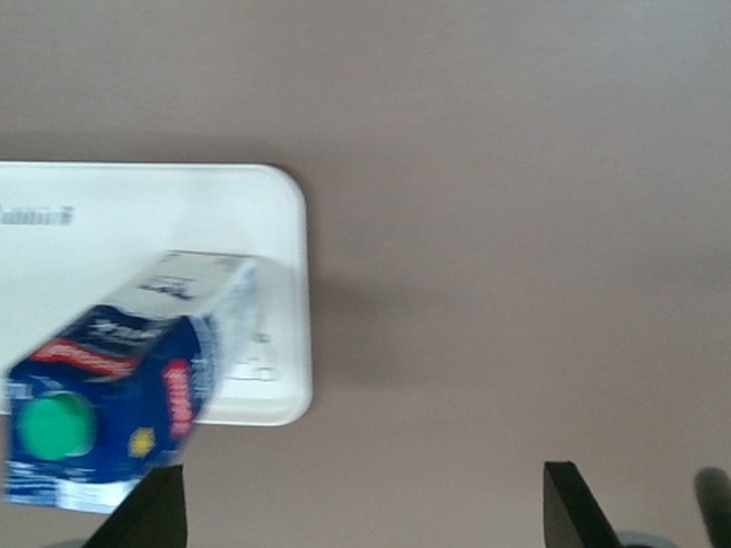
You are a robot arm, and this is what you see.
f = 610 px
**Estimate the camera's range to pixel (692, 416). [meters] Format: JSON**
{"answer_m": 0.483}

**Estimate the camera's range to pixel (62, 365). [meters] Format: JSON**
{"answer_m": 0.323}

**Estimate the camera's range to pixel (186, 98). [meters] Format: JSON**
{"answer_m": 0.454}

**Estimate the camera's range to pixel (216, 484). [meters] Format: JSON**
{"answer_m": 0.558}

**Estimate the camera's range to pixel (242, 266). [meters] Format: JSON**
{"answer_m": 0.463}

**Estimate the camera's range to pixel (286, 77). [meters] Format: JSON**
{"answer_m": 0.441}

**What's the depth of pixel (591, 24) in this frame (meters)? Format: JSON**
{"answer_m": 0.404}

